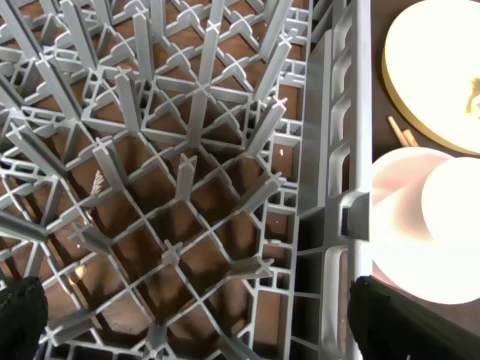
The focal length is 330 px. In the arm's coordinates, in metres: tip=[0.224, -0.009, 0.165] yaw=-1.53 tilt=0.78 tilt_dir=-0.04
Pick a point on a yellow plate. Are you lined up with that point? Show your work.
Yellow plate: pixel (442, 69)
Where the gripper would land if lowered vertically: (174, 292)
Offset right in the picture ≈ 0.270 m
Offset up in the picture ≈ 0.220 m
Picture right, in the arm's axes = (cos(yaw), sin(yaw)) = (cos(-1.53), sin(-1.53)) = (0.041, -0.999)
Picture up, in the arm's axes = (-sin(yaw), cos(yaw)) = (0.999, 0.041)
Move = offset right × picture right + offset up × picture up = 0.270 × (0.041, -0.999) + 0.220 × (0.999, 0.041) = (0.231, -0.261) m
New position = tip + move = (0.224, -0.009) + (0.231, -0.261) = (0.455, -0.270) m
Distance to move = √(0.231² + (-0.261)²) = 0.349 m
Lined up (within 0.02 m)? 0.349 ≥ 0.02, so no
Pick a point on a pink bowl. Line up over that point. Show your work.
Pink bowl: pixel (400, 218)
Where the gripper would land if lowered vertically: (174, 292)
Offset right in the picture ≈ 0.156 m
Offset up in the picture ≈ 0.051 m
Picture right, in the arm's axes = (cos(yaw), sin(yaw)) = (cos(-1.53), sin(-1.53)) = (0.041, -0.999)
Picture up, in the arm's axes = (-sin(yaw), cos(yaw)) = (0.999, 0.041)
Move = offset right × picture right + offset up × picture up = 0.156 × (0.041, -0.999) + 0.051 × (0.999, 0.041) = (0.057, -0.154) m
New position = tip + move = (0.224, -0.009) + (0.057, -0.154) = (0.281, -0.163) m
Distance to move = √(0.057² + (-0.154)²) = 0.164 m
Lined up before moving (within 0.02 m)? 0.164 ≥ 0.02, so no
